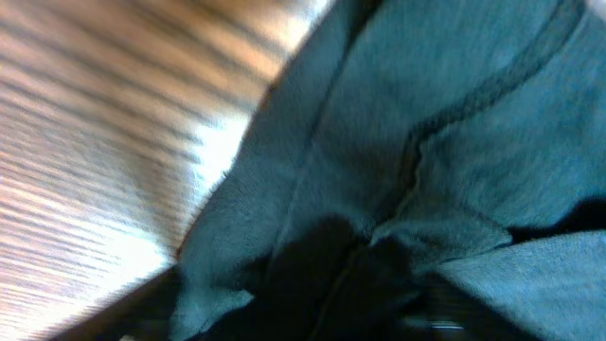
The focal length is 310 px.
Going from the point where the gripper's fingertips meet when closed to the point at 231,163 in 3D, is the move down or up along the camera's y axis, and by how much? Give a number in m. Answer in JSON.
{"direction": "up", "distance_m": 0.036}

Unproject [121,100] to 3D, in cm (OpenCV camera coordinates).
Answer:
(-3.7, -1.4, 6.3)

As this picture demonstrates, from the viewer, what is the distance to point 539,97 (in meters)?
0.063

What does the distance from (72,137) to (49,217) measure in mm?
29

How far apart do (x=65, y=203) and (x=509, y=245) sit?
0.123m

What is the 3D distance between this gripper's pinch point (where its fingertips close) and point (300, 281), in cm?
0.1

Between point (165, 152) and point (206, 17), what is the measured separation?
3.1 centimetres

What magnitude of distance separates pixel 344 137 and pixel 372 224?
0.089 ft

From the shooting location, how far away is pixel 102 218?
0.082m

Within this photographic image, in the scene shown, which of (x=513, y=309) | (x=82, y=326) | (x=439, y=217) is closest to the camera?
(x=82, y=326)

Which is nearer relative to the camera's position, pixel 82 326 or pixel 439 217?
pixel 82 326

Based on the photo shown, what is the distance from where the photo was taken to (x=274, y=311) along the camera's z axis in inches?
4.08

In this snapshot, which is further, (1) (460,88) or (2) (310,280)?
(2) (310,280)

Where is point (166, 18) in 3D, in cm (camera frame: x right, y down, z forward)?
(-2.4, -2.7, 5.4)

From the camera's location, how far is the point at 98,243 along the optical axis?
0.286ft

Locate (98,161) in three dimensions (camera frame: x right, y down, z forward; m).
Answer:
(-0.048, -0.002, 0.071)

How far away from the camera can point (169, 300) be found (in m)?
0.094

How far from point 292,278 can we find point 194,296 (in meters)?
0.033

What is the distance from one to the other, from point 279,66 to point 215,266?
62 mm

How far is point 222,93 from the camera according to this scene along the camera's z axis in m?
0.063

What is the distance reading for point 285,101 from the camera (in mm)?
63

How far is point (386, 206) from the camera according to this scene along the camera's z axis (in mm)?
78

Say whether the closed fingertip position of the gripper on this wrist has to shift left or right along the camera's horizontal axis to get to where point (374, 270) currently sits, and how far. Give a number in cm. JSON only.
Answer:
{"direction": "right", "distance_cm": 2.3}

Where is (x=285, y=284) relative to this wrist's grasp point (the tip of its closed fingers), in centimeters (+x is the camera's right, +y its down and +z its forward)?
(-0.5, 0.2, 0.2)

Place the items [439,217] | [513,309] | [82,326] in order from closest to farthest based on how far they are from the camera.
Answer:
[82,326] → [439,217] → [513,309]

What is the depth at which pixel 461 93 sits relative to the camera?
6.3 centimetres
